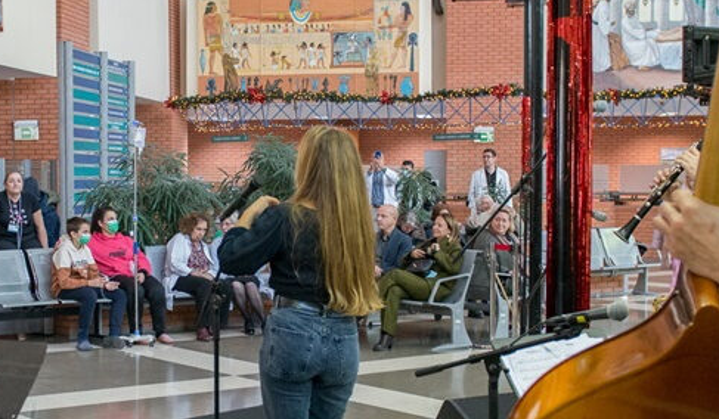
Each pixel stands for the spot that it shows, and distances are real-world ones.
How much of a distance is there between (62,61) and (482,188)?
5.96m

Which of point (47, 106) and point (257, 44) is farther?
point (257, 44)

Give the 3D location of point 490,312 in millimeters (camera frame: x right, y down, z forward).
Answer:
(1157, 920, 11002)

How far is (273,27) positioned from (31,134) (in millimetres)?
6326

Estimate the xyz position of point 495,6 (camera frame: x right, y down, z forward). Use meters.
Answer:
(2.26, -3.42, 21.23)

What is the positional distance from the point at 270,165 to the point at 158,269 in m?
4.79

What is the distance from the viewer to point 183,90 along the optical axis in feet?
69.7

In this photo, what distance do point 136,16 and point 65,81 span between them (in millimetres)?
3183

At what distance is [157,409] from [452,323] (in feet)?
13.5

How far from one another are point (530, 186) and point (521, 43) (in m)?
16.1

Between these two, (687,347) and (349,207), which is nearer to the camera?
(687,347)

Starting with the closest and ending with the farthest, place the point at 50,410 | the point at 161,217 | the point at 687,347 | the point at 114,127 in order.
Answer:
the point at 687,347 → the point at 50,410 → the point at 161,217 → the point at 114,127

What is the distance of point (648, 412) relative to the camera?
1.64 meters

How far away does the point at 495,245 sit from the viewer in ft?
36.7

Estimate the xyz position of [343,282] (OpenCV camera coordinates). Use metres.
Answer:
(-0.06, 0.25, 4.16)

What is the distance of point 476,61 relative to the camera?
2132 cm

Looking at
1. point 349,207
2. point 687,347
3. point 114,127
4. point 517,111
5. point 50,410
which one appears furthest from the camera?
point 517,111

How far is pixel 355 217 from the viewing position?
421 cm

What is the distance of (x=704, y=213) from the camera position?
5.45 ft

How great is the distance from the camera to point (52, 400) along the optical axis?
7.84 meters

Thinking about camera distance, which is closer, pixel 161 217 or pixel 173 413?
pixel 173 413

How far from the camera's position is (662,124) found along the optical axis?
21.8m

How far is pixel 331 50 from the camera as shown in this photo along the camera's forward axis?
2113 cm
